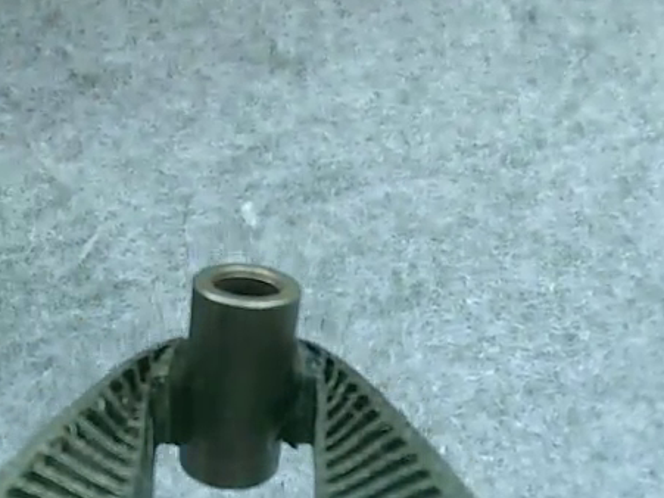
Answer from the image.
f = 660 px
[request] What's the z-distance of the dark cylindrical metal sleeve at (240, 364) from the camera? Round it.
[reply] 10 cm
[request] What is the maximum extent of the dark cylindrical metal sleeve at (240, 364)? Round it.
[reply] 4 cm
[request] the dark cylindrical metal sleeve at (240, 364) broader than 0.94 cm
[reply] Yes
